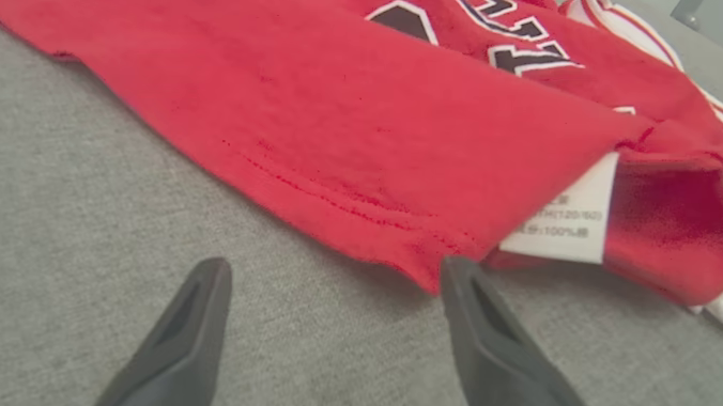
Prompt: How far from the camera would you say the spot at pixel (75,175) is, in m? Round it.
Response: Depth: 0.14m.

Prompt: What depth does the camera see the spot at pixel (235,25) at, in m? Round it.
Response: It's 0.18m away.

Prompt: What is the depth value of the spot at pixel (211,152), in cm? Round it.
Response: Estimated at 15cm.

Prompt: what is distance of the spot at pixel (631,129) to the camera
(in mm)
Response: About 142mm from the camera.

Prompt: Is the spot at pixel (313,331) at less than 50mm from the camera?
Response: Nope

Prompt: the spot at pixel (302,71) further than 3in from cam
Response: Yep

